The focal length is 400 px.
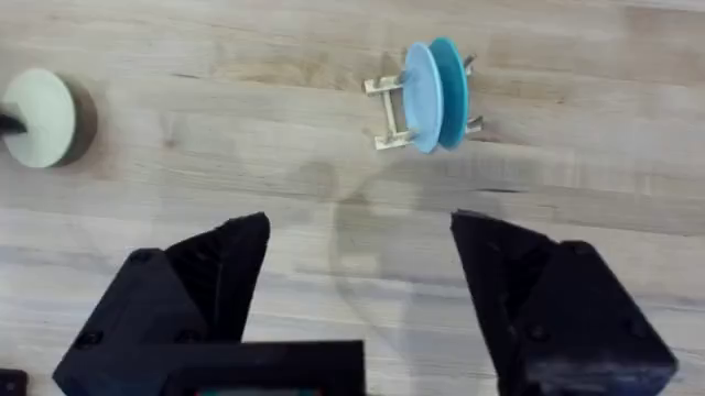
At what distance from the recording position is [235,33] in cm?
49.0

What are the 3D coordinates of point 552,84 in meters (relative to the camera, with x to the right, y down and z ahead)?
(0.237, -0.132, 0.489)

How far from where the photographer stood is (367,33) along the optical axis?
49.0 centimetres

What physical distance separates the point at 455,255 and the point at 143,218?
15.05 inches

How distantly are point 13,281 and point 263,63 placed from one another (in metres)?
0.406

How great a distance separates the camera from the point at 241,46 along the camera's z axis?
490 mm

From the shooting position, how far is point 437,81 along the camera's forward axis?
368mm

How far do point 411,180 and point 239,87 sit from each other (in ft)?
0.781

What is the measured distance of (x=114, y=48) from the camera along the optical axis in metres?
0.491

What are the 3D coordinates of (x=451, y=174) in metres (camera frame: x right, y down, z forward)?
(0.114, -0.022, 0.490)

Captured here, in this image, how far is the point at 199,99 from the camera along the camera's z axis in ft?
1.609

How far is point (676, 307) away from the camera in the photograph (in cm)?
49.0

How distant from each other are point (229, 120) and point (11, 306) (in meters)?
0.351

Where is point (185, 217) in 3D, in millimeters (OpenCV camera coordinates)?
(-209, 31, 491)

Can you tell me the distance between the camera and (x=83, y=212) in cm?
49.1

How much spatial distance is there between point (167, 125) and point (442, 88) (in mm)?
328

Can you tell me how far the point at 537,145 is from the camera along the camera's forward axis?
490 mm

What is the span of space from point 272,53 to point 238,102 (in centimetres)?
7.3
